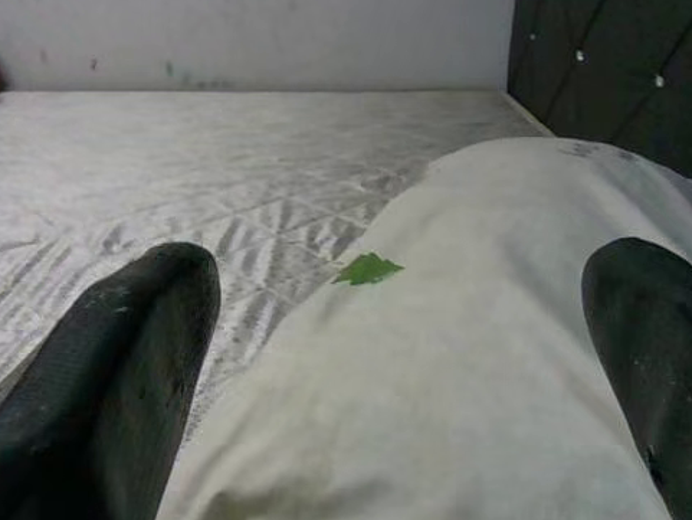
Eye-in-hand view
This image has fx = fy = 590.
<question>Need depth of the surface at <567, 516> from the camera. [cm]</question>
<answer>25.2 cm</answer>
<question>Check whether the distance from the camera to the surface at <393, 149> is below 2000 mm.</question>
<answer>yes</answer>
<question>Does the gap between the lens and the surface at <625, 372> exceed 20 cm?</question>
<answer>no</answer>
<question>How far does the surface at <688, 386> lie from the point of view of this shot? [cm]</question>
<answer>7.2 cm</answer>
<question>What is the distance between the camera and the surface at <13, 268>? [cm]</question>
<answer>69.3 cm</answer>
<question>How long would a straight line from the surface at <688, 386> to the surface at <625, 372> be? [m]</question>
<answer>0.017 m</answer>
